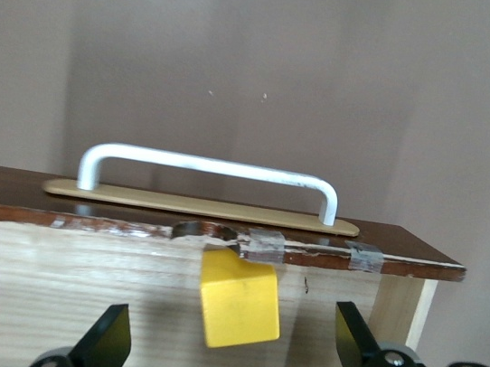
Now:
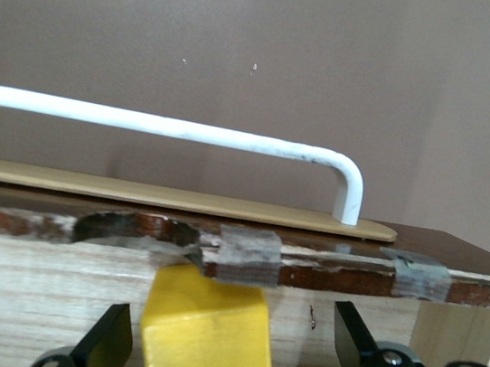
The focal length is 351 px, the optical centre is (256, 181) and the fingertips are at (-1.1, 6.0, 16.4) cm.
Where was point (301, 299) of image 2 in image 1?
[298, 273]
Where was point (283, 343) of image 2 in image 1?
[286, 302]
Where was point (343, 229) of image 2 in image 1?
[324, 228]
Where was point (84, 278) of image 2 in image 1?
[154, 259]
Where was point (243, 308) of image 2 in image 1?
[261, 277]
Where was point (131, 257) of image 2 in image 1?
[184, 244]
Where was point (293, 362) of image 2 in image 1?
[293, 315]
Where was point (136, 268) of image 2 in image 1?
[188, 252]
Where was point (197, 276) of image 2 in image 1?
[231, 257]
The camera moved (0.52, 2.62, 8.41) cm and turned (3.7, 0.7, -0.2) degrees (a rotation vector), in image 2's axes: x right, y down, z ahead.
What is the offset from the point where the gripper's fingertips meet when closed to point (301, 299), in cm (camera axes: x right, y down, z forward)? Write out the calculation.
In image 1: (298, 273)
Lens distortion: small
Without the rotation = (298, 273) rotated by (-3.7, -0.7, 0.2) degrees = (294, 298)
Parallax in x = 294 - 301 = -7 px, too small to triangulate
Depth: about 19.2 cm
Right of the camera = (x - centre x) * depth / focal length = (301 - 256) * 19.2 / 351 = 2.5 cm
Down from the camera = (y - centre y) * depth / focal length = (299 - 181) * 19.2 / 351 = 6.5 cm
Offset = (right, down, depth) - fingertips = (2.5, 6.5, 19.2) - (-1.1, 6.0, 16.4) = (3.6, 0.5, 2.8) cm
Would the fingertips close on that exact spot? no
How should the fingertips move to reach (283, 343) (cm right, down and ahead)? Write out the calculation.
In image 1: (286, 302)
Lens distortion: small, but there's too little parallax to triangulate reliably
Depth: about 19.6 cm
Right of the camera: about 1.5 cm
Down from the camera: about 9.2 cm
Offset = (right, down, depth) - fingertips = (1.5, 9.2, 19.6) - (-1.1, 6.0, 16.4) = (2.6, 3.2, 3.2) cm
Would the fingertips close on that exact spot? no
